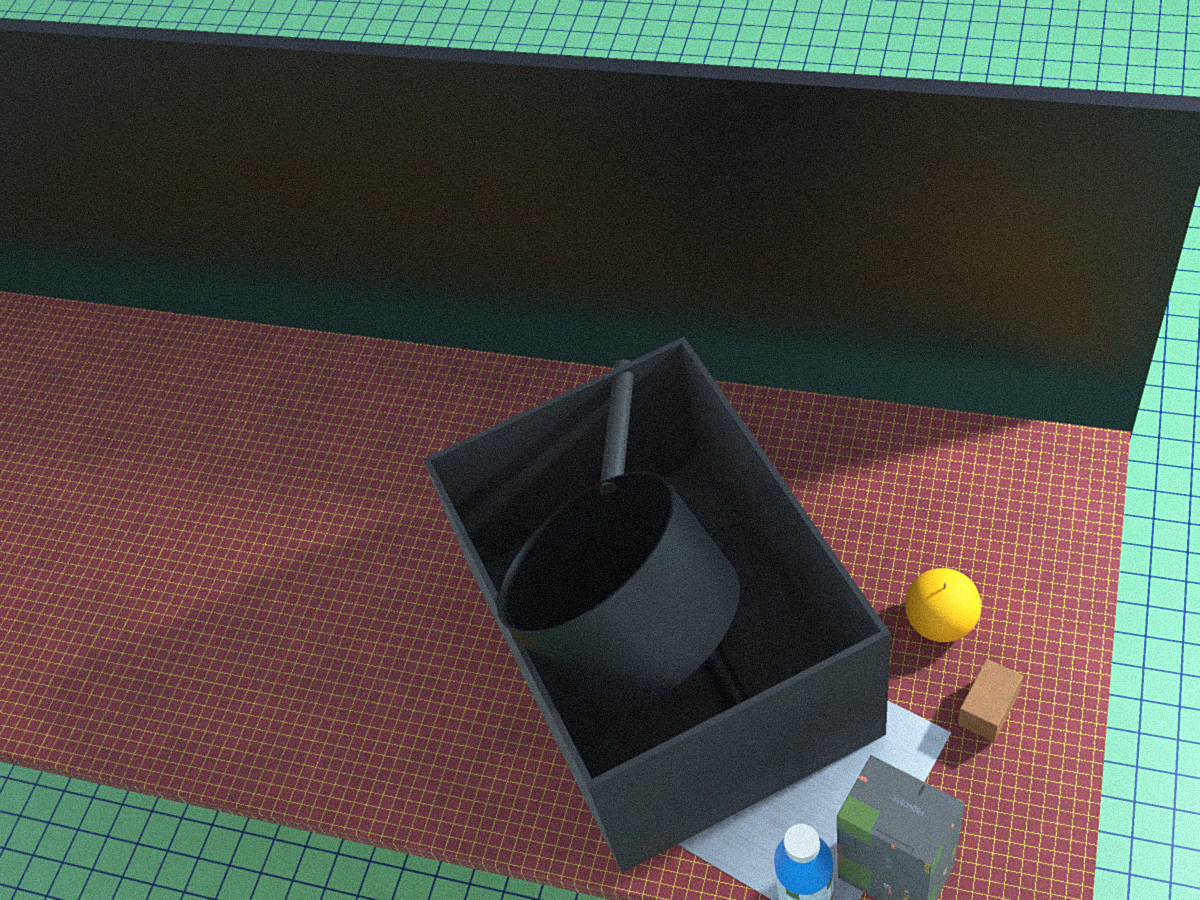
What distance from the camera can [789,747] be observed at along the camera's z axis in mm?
1367

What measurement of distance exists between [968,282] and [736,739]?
1.940 ft

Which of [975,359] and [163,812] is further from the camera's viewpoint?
[163,812]

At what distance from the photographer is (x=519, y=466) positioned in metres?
1.53

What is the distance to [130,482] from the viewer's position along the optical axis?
5.853 ft

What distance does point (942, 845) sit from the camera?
1220 mm

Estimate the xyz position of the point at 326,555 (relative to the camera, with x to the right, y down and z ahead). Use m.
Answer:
(-0.319, 0.123, 1.679)

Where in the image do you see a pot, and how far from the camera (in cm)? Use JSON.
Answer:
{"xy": [597, 561], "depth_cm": 143.8}

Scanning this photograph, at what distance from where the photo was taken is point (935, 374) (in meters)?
1.72

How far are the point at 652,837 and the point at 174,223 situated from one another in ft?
3.35

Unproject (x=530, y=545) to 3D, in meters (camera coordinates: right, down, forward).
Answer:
(-0.068, 0.093, 1.404)

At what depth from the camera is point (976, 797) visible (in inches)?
55.38

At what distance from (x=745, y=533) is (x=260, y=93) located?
2.415ft

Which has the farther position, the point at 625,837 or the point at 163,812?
the point at 163,812

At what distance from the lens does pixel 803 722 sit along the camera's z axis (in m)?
1.34

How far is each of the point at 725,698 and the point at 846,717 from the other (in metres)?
0.15

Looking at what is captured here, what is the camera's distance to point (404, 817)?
148.0 centimetres
